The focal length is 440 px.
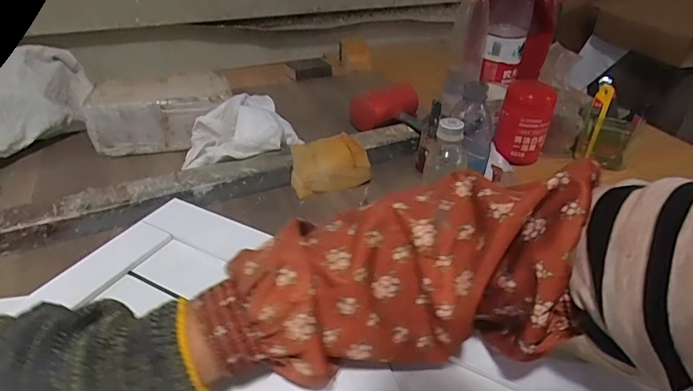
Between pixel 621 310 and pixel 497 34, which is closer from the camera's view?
pixel 621 310

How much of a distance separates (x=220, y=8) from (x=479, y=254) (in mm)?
1238

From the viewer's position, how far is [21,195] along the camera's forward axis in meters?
0.684

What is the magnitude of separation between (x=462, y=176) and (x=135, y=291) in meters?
0.259

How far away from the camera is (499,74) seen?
98.3cm

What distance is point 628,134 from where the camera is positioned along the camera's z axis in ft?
2.585

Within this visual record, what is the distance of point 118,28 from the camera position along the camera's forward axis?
107.9 cm

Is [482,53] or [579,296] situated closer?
[579,296]

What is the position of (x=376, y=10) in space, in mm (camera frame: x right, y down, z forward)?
(93, -565, 1360)

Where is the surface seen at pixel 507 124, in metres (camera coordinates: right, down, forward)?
(0.284, -0.124, 0.783)

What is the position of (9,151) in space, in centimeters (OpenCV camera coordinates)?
(-56.4, -7.3, 74.4)

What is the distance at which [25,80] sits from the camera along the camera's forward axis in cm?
76.8

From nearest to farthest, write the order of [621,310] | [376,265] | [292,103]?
[621,310]
[376,265]
[292,103]

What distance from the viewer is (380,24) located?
1.296 m

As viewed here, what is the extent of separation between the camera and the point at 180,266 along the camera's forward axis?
0.365m

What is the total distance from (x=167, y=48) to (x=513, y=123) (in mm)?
902

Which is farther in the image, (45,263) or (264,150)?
(264,150)

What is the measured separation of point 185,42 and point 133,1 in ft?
0.523

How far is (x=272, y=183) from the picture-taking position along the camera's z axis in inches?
28.35

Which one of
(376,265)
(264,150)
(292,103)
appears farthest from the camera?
(292,103)

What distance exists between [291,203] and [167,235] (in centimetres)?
28.6

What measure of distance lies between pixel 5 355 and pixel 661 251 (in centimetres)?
30.1

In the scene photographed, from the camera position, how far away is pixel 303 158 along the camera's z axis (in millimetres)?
676
